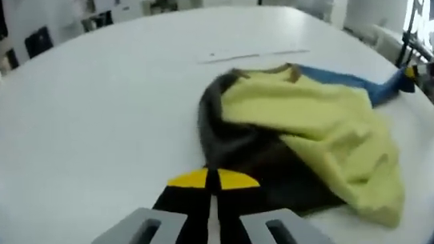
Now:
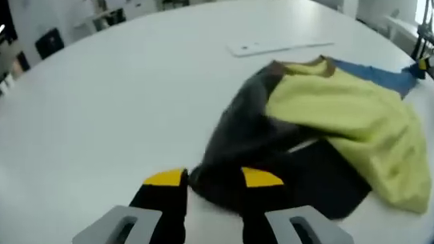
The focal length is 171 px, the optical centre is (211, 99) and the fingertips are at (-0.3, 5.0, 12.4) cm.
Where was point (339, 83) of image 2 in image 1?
[301, 89]
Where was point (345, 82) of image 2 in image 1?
[308, 89]
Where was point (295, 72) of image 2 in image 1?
[255, 78]
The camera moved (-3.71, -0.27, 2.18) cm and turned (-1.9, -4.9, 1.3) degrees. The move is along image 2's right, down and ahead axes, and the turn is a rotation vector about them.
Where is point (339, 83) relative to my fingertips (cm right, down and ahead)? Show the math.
Match in image 1: (301, 89)
Lens distortion: too large to triangulate
Depth ≈ 21.6 cm
Right of the camera ≈ 20.4 cm
Down from the camera ≈ -2.5 cm
From the fingertips = (right, down, depth) − fingertips = (20.4, -2.5, 21.6) − (-0.3, 5.0, 12.4) = (20.7, -7.5, 9.2) cm
If I closed now, would that point be between the fingertips? no
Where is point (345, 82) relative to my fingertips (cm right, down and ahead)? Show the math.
Match in image 1: (308, 89)
Lens distortion: too large to triangulate
Depth ≈ 22.1 cm
Right of the camera ≈ 22.5 cm
Down from the camera ≈ -2.8 cm
From the fingertips = (right, down, depth) − fingertips = (22.5, -2.8, 22.1) − (-0.3, 5.0, 12.4) = (22.8, -7.8, 9.7) cm
If I closed now, would that point be between the fingertips? no
